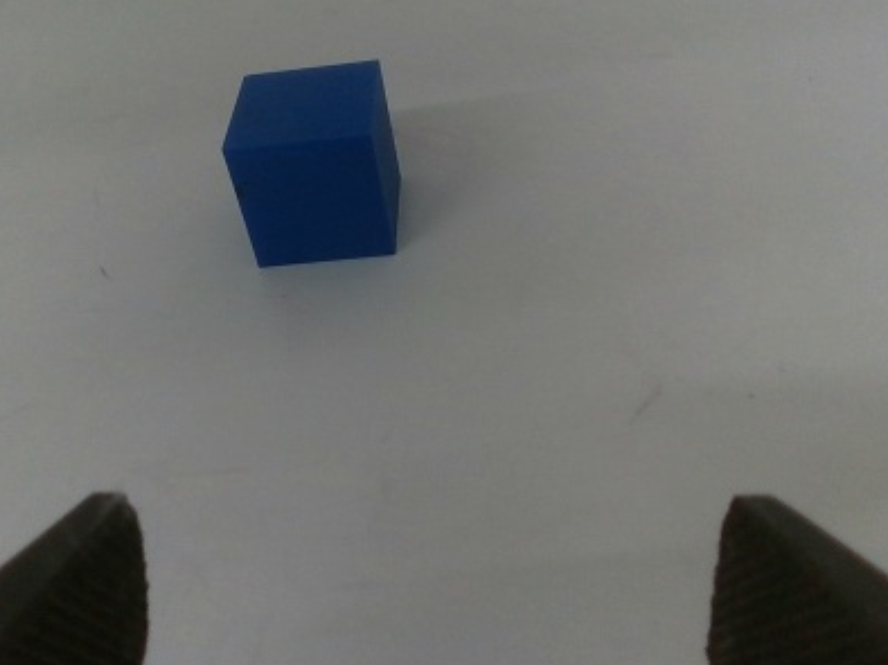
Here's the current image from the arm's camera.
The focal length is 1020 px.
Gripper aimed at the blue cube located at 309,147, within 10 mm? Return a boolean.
false
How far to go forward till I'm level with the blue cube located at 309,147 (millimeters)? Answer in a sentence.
For the fingertips to be even with the blue cube located at 309,147, the arm must advance 228 mm.
